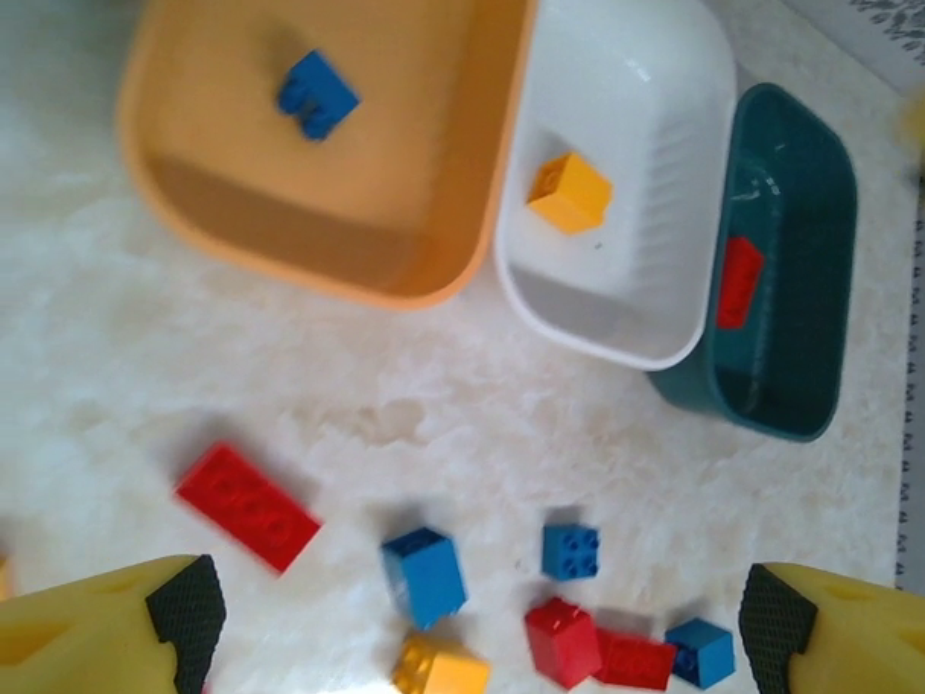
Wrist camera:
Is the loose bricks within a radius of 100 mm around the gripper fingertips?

no

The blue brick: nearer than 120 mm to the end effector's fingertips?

no

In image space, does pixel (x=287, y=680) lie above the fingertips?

no

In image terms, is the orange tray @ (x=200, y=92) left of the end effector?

yes

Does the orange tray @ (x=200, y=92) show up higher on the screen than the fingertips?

yes

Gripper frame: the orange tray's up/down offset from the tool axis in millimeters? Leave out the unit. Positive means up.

67

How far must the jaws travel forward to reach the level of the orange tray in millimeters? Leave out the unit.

247

